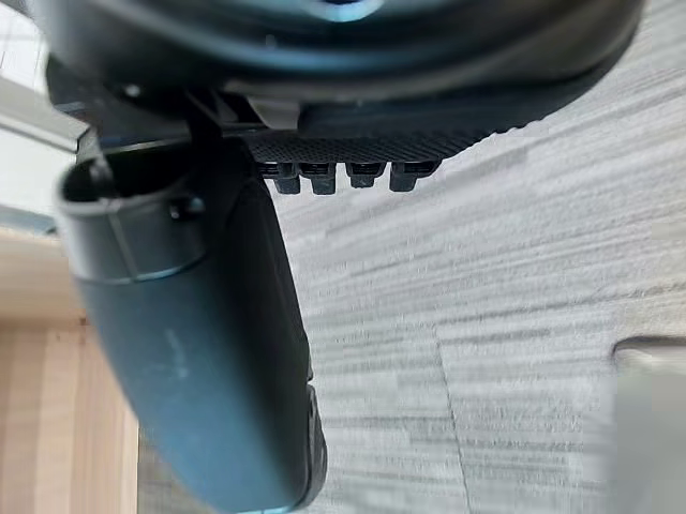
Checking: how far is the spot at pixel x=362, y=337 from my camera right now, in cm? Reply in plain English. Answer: From where the picture was taken, the spot at pixel x=362, y=337 is about 62.6 cm away.
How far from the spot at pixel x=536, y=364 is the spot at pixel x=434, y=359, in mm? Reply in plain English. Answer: The distance of the spot at pixel x=434, y=359 from the spot at pixel x=536, y=364 is about 149 mm.
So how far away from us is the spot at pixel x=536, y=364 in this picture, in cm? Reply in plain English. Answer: In this image, the depth of the spot at pixel x=536, y=364 is roughly 46.3 cm.
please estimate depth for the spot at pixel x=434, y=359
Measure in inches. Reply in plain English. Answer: The spot at pixel x=434, y=359 is at a depth of 21.3 in.
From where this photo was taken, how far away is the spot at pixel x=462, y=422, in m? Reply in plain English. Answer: Looking through the camera, the spot at pixel x=462, y=422 is about 0.504 m away.
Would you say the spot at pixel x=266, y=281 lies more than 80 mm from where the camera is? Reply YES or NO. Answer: NO
